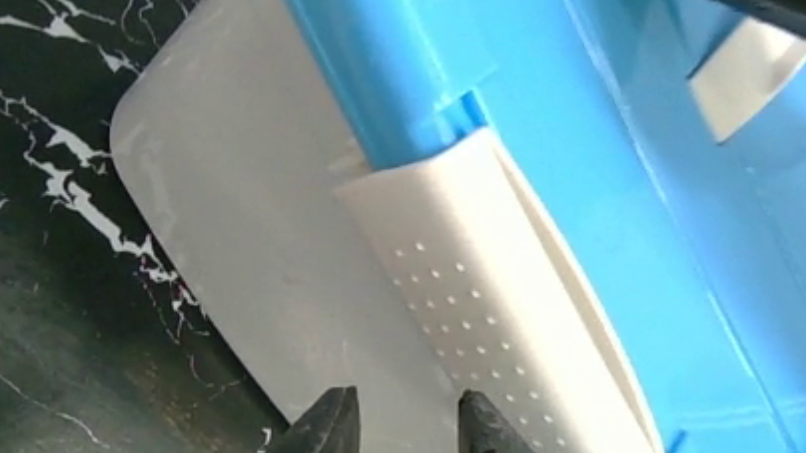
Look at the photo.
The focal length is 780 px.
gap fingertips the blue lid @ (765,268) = 0.122 m.
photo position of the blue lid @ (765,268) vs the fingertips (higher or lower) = Higher.
